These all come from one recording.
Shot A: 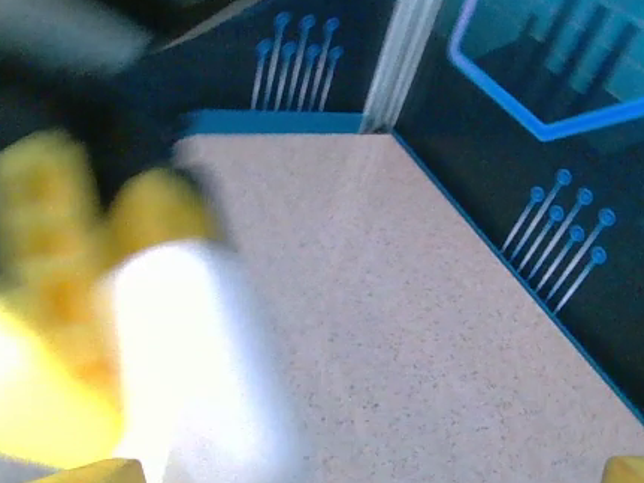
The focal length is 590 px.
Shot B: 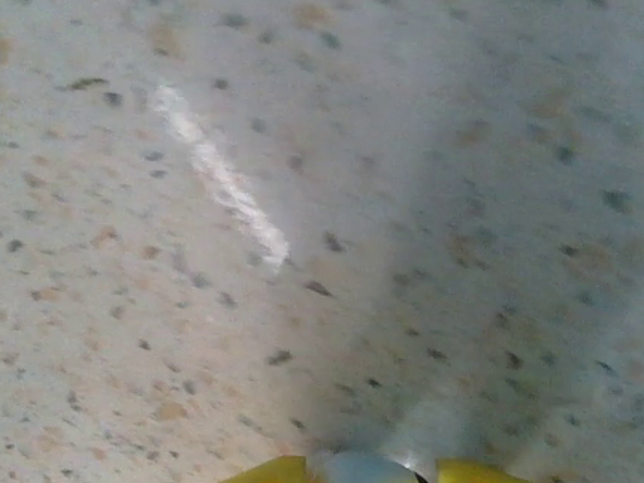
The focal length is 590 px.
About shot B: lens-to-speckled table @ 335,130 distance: 77 mm
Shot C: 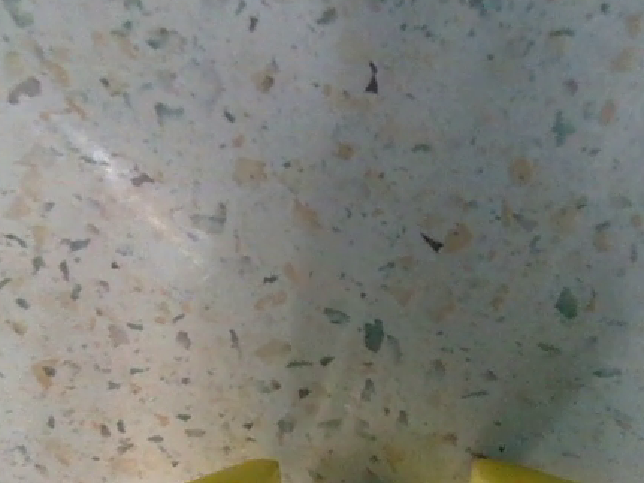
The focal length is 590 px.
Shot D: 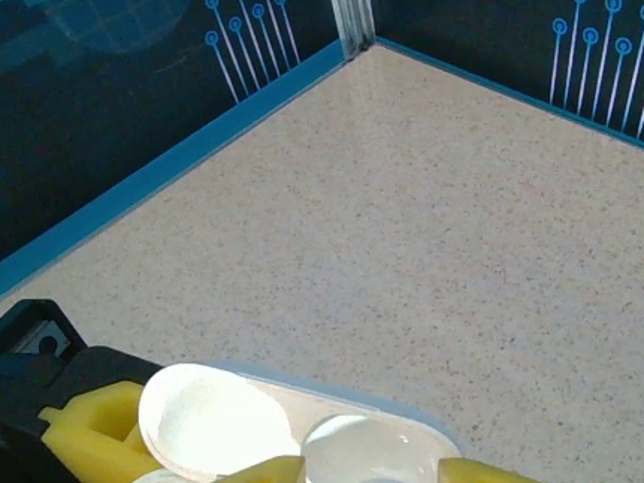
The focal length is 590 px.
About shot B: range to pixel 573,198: 72 mm
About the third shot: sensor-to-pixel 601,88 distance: 65 mm
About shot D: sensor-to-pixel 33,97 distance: 652 mm
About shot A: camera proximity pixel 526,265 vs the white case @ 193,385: The white case @ 193,385
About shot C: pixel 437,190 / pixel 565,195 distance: 16 mm
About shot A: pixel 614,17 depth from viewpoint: 592 mm
